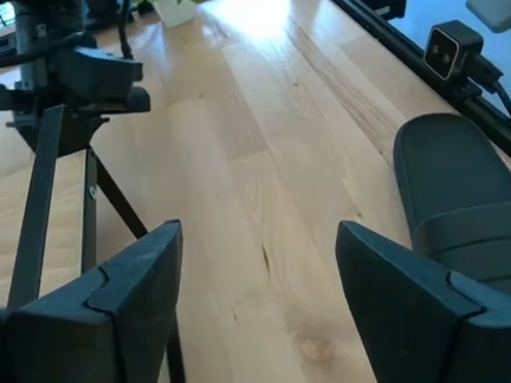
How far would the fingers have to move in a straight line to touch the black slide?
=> That's about 0.197 m.
